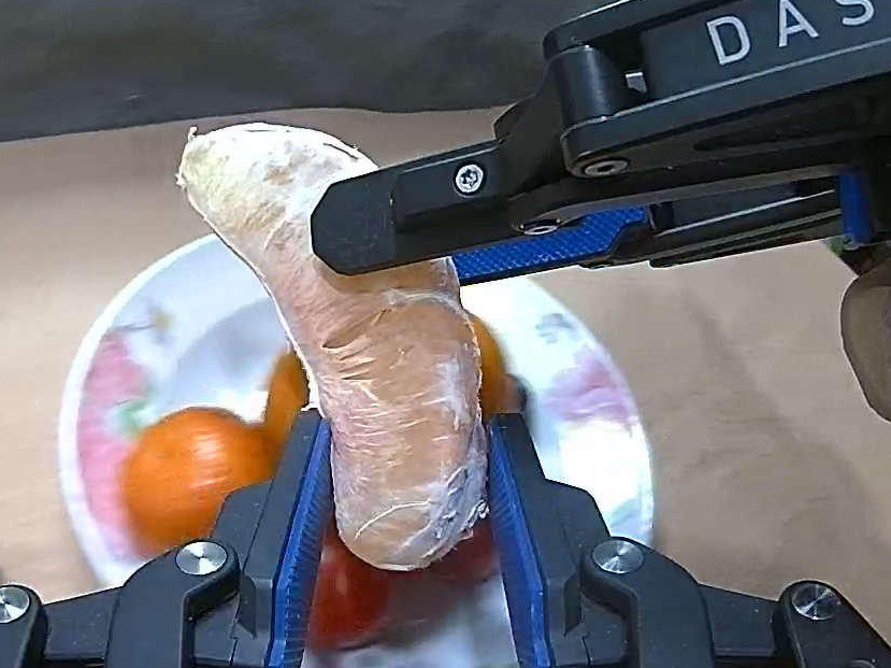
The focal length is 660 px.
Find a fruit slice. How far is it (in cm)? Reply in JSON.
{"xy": [383, 345], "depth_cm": 12.7}
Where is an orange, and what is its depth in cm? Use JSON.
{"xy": [192, 457], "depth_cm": 14.4}
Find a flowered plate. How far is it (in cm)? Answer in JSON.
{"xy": [192, 330], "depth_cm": 21.3}
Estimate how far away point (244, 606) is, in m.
0.073
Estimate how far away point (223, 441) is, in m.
0.149
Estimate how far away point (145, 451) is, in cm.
14.4
